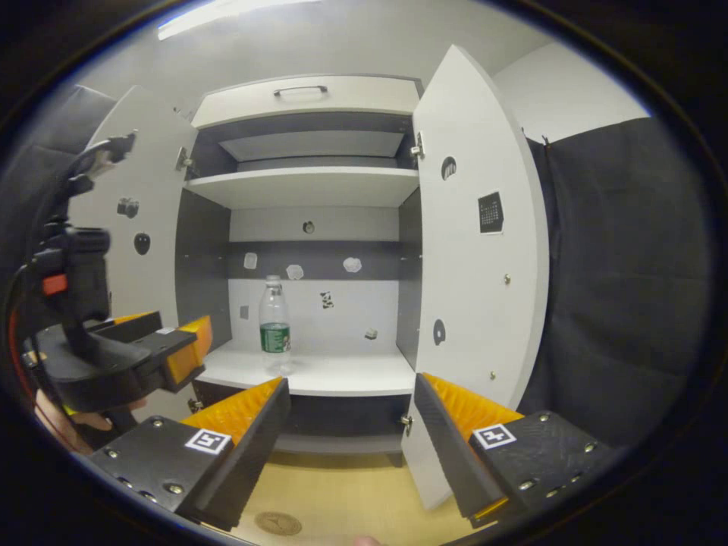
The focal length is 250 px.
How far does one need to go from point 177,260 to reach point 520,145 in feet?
1.877

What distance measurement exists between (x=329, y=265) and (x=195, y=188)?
42.1 cm

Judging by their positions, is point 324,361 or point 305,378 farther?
point 324,361

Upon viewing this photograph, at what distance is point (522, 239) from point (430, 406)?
0.156 metres

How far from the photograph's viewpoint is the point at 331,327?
67.1 centimetres

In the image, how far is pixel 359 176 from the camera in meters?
0.445

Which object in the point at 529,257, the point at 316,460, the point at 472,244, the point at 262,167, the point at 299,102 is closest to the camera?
the point at 529,257

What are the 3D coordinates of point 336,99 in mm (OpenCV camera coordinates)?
(-48, -409, 377)

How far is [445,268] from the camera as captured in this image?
329 millimetres

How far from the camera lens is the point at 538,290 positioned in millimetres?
149

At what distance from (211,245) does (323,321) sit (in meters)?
0.392

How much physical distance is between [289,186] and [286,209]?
173 mm

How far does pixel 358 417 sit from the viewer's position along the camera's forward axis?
581mm

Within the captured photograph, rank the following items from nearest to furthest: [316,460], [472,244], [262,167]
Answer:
[472,244] < [316,460] < [262,167]

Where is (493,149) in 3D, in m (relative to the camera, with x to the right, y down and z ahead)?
(0.129, -0.137, 0.183)

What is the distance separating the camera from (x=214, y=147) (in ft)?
1.492

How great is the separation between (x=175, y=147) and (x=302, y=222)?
16.60 inches

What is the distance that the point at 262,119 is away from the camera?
39.4cm

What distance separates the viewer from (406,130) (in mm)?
496

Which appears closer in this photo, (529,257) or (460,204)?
(529,257)

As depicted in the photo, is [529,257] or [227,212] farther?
[227,212]

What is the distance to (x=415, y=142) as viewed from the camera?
436mm

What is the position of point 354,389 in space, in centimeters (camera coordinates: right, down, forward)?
(-1.4, 24.1, 39.6)
